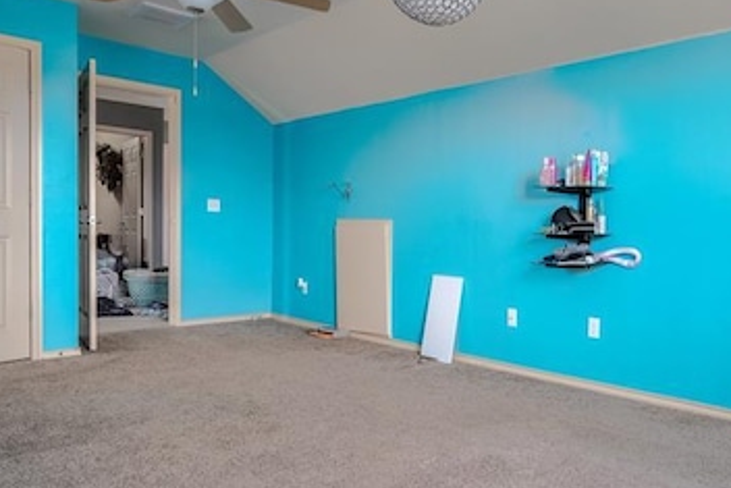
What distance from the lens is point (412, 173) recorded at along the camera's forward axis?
5089 mm

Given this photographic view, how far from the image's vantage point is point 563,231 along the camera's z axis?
3679 millimetres

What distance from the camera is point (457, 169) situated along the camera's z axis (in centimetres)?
466

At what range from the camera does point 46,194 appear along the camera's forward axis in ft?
15.5

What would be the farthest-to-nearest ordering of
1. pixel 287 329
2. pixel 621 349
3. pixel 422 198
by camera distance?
pixel 287 329 → pixel 422 198 → pixel 621 349

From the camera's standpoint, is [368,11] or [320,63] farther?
[320,63]

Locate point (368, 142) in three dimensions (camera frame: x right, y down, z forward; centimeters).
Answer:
(6, -88, 556)

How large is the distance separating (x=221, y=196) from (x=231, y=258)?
2.06ft

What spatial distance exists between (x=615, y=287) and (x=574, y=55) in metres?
1.47

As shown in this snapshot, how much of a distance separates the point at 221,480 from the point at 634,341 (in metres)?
2.38

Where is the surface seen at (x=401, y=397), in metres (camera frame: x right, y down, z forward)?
(0.22, 0.88, 3.51)

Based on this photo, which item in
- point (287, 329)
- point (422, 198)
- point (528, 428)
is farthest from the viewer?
point (287, 329)

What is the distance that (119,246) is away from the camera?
394 inches

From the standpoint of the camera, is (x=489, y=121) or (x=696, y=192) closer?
(x=696, y=192)

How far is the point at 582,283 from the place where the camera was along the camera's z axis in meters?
3.77

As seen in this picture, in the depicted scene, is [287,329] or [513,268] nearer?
[513,268]

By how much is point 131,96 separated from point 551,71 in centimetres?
405

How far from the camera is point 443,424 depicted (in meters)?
3.00

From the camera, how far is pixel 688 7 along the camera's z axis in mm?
3092

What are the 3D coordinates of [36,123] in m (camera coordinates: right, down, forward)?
(-2.17, -0.79, 4.65)

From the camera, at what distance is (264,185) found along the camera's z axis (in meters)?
6.79

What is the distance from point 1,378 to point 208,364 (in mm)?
1169

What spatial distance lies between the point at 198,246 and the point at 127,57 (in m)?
1.77
